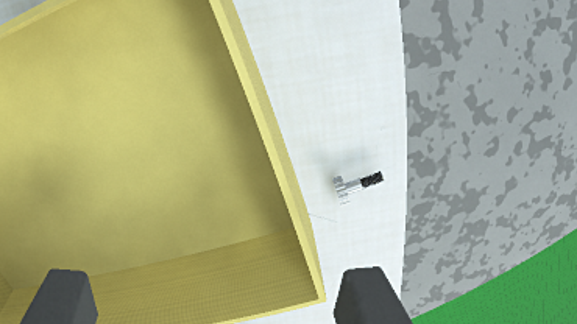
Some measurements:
- what is distance of the bin at (95, 162) to the camera
Answer in a sentence.
- It's 0.198 metres away.
- Is pixel (371, 151) nearer to the point the photo was taken from than pixel (351, 2)? (yes/no)
- No
- What's the camera's distance to pixel (334, 92)? Tell me briefly.
- About 0.195 metres from the camera.
- Which one is less deep in the scene, pixel (74, 69) or the bolt at (354, 186)? Answer in a sentence.
- Pixel (74, 69) sits closer.
- Give the 3D distance separating the bolt at (354, 186) and the bin at (95, 162). Tell me briefly.
- Looks like 0.128 metres.
- How far off is pixel (426, 165) from pixel (334, 92)? Tell me briefly.
- Looks like 0.067 metres.
- Distance from pixel (94, 282) to pixel (74, 69)? Tell me briefly.
- Somewhere around 0.127 metres.
